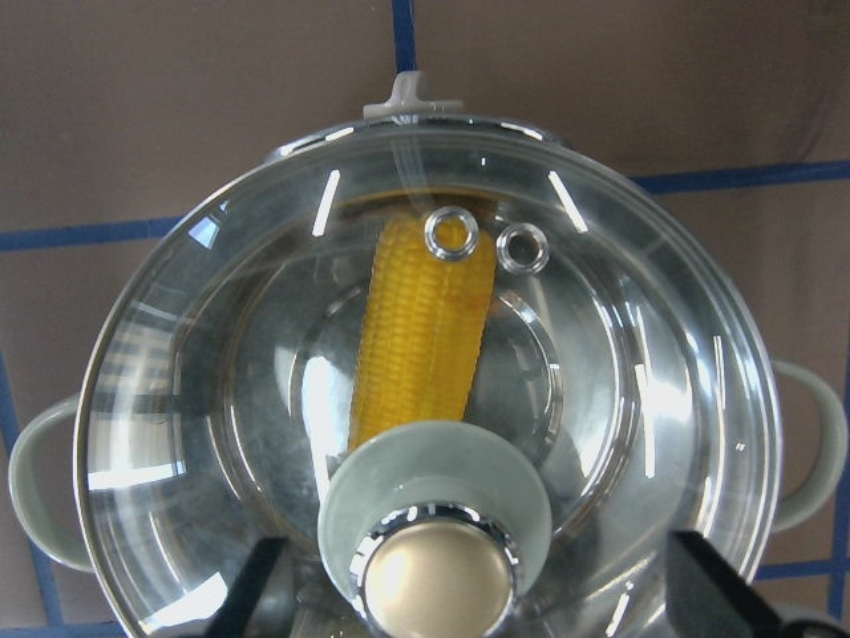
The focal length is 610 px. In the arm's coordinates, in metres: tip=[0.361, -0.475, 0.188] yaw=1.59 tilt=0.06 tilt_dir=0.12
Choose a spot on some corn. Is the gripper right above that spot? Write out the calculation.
Corn: pixel (426, 305)
Where the gripper would land: (474, 545)
Error right in the image: about -0.012 m
Error up in the image: about 0.052 m
Image right, in the arm's axes = (cos(yaw), sin(yaw)) = (cos(1.59), sin(1.59)) = (-0.019, 1.000)
Image up, in the arm's axes = (-sin(yaw), cos(yaw)) = (-1.000, -0.019)
Move = error right * image right + error up * image up = -0.012 * (-0.019, 1.000) + 0.052 * (-1.000, -0.019) = (-0.052, -0.013) m
New position = tip + move = (0.361, -0.475) + (-0.052, -0.013) = (0.309, -0.488) m
Length of the move = sqrt((-0.052)^2 + (-0.013)^2) = 0.054 m
Lined up (within 0.02 m)? 0.054 >= 0.02, so no
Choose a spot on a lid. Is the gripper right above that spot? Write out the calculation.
Lid: pixel (618, 368)
Where the gripper would land: (474, 545)
Error right in the image: about 0.073 m
Error up in the image: about 0.018 m
Image right, in the arm's axes = (cos(yaw), sin(yaw)) = (cos(1.59), sin(1.59)) = (-0.019, 1.000)
Image up, in the arm's axes = (-sin(yaw), cos(yaw)) = (-1.000, -0.019)
Move = error right * image right + error up * image up = 0.073 * (-0.019, 1.000) + 0.018 * (-1.000, -0.019) = (-0.019, 0.073) m
New position = tip + move = (0.361, -0.475) + (-0.019, 0.073) = (0.342, -0.402) m
Length of the move = sqrt((-0.019)^2 + 0.073^2) = 0.075 m
Lined up (within 0.02 m)? 0.075 >= 0.02, so no
